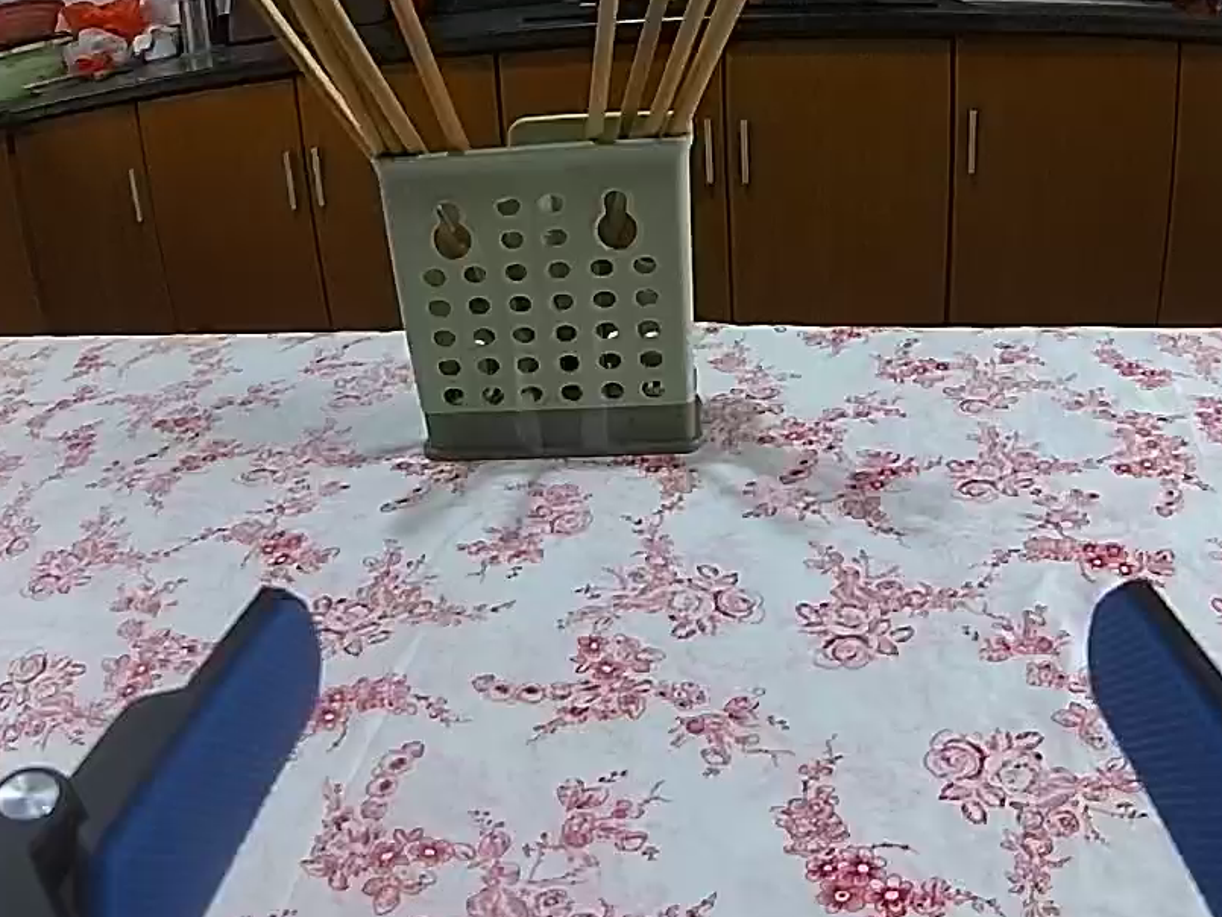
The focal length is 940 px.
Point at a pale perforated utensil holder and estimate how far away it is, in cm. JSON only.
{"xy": [545, 257], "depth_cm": 37.4}
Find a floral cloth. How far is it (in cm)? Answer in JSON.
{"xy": [706, 907], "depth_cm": 19.6}
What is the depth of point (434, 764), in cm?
24.0
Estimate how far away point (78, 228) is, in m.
1.578
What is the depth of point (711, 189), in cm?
151.3
